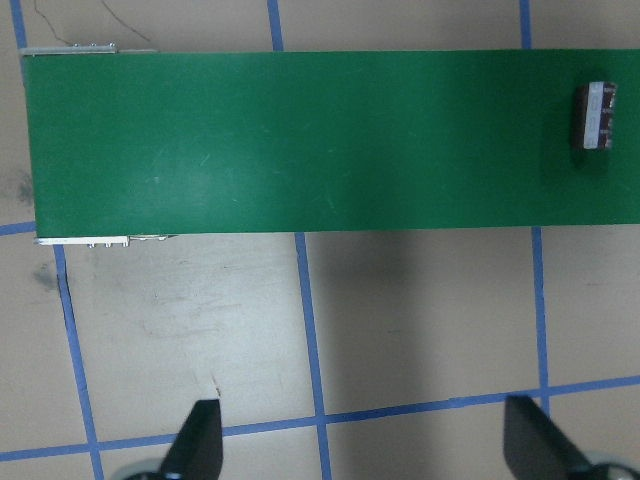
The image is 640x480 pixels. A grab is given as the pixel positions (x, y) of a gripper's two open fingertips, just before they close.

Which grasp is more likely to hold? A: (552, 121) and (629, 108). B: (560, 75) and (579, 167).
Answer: A

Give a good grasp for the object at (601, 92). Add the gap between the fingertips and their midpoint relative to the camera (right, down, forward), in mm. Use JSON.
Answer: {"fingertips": [[565, 120], [616, 114]], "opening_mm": 46, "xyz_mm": [229, -104, 396]}

